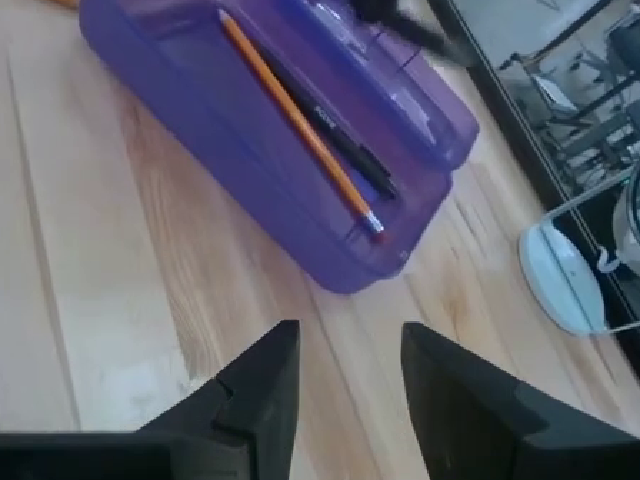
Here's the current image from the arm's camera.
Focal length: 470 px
Question: How far do the fingertips need to slide left or right to match up with the orange pencil @ (242, 42), in cm?
Answer: 5.5cm to the left

Question: Which way should the end effector shift to line up with the black pen @ (359, 156), left or right?
Answer: right

Question: sideways and vertical correction to aim the gripper at the purple supply box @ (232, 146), in cm?
Answer: 4.7cm to the left, 2.9cm up

Question: How far forward along the approach axis does the orange pencil @ (242, 42) sit relative to the gripper's fingertips, in cm?
Answer: 24.0cm

Question: From where this photo was taken, how far away is the black pen @ (359, 156), in cm?
Answer: 31.7cm

